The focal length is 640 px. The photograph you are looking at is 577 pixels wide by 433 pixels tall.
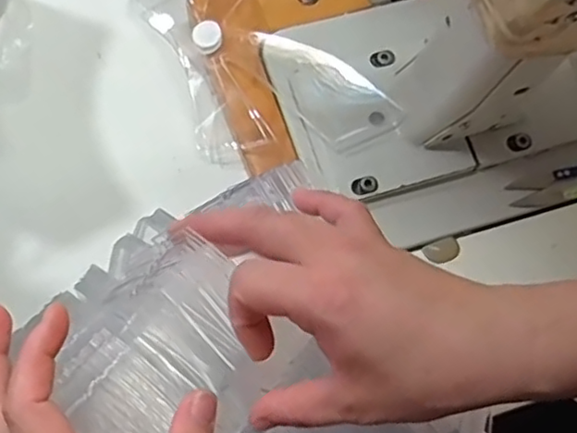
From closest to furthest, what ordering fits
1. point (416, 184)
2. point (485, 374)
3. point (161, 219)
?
point (485, 374) → point (161, 219) → point (416, 184)

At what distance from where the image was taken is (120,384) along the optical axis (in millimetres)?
265

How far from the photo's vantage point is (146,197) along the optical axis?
0.422 m

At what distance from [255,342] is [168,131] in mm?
214

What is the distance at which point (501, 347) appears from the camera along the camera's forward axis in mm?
242

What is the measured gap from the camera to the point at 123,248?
35.3 centimetres

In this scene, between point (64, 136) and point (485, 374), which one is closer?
point (485, 374)

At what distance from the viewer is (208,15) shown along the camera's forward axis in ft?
1.501

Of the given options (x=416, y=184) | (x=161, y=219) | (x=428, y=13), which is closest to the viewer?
(x=161, y=219)

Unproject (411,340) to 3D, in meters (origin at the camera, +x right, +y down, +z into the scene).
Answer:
(0.046, 0.047, 0.241)

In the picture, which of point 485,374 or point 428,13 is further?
point 428,13

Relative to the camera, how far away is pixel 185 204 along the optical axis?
424 millimetres

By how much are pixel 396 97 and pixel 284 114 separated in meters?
0.075

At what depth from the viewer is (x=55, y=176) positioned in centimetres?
42.4

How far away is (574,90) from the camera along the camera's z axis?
469 millimetres

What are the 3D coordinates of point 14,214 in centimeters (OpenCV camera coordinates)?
(-18.0, -0.1, 41.1)

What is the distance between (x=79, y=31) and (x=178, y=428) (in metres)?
0.339

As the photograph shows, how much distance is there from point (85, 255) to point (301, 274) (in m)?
0.197

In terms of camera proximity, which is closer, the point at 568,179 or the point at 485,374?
the point at 485,374

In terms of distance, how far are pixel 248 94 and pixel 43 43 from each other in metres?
0.163

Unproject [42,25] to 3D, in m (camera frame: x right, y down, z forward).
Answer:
(-0.185, -0.143, 0.482)

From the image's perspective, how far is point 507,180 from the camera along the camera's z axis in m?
0.442
